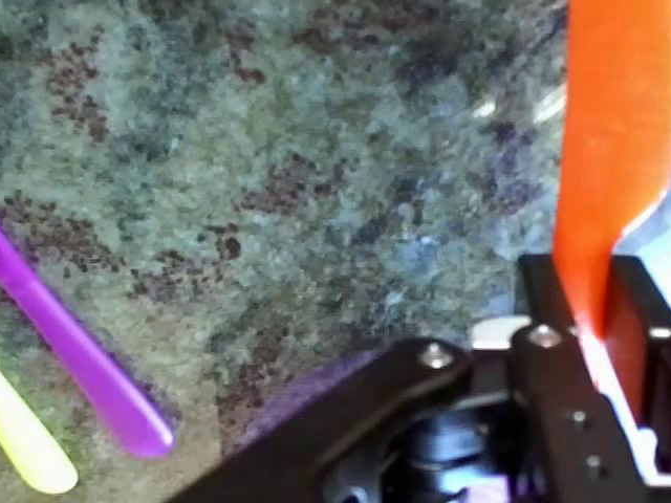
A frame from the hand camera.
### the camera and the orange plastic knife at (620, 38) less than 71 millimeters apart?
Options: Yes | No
No

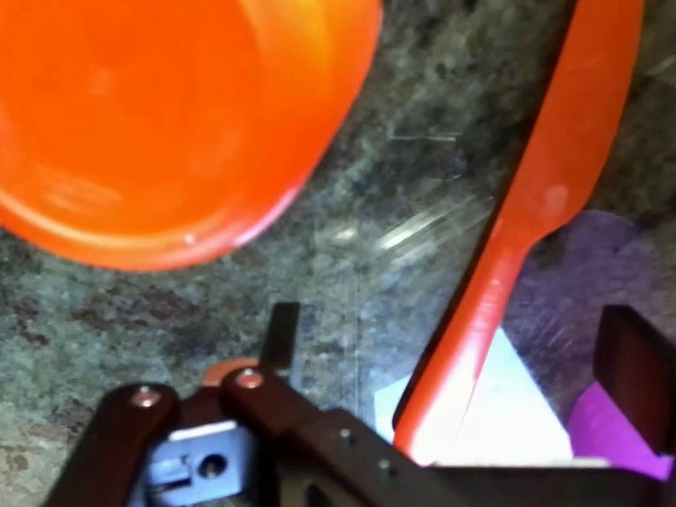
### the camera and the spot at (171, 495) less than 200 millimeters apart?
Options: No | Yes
Yes

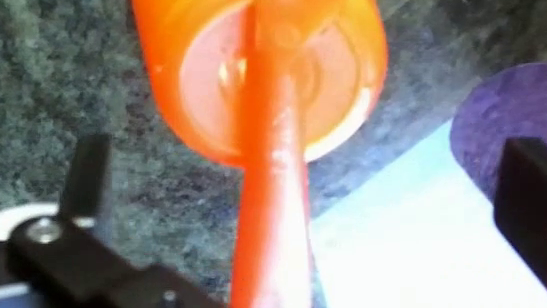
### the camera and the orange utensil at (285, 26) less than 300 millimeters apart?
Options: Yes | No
Yes

